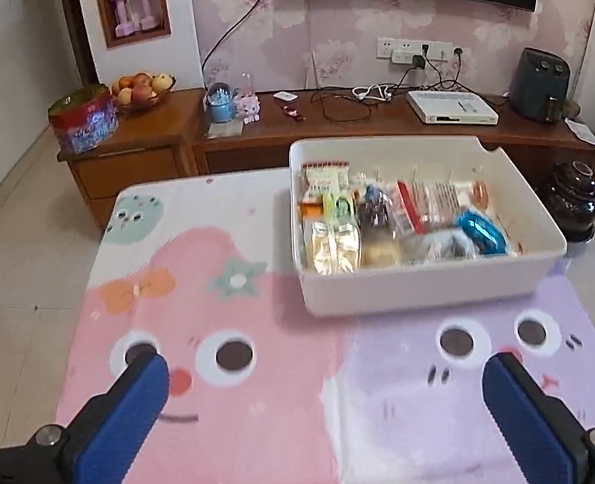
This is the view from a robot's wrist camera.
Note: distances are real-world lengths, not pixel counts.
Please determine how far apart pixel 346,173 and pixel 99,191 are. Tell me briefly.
Roughly 1.11m.

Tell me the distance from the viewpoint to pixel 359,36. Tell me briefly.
1.41m or so.

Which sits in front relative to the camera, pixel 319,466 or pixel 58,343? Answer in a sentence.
Pixel 319,466 is in front.

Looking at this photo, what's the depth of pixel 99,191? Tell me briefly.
About 1.28m.

